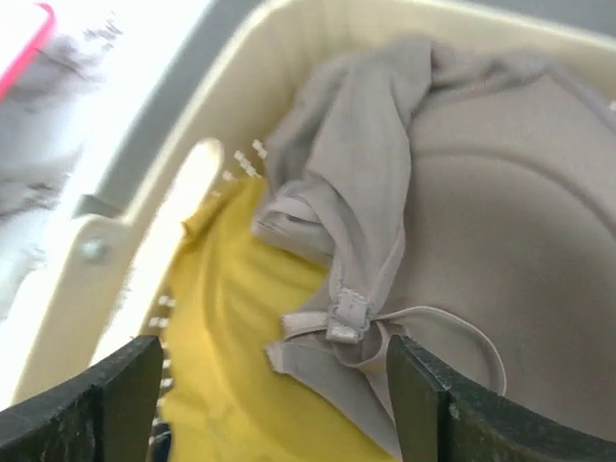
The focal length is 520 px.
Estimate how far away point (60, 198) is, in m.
0.38
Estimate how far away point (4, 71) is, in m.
0.30
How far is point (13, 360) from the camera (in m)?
0.16
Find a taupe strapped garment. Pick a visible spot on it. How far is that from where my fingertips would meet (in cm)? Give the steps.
Where the fingertips would meet: at (271, 345), depth ≈ 14.9 cm
Taupe strapped garment: at (515, 238), depth ≈ 17.4 cm
Ahead = object depth - fingertip depth = 17.4 - 14.9 = 2.5 cm
Right of the fingertips ≈ 8.1 cm
Down from the fingertips ≈ -3.3 cm
Straight-line distance = √(ahead² + right² + down²) = √(2.5² + 8.1² + (-3.3)²) = 9.1 cm
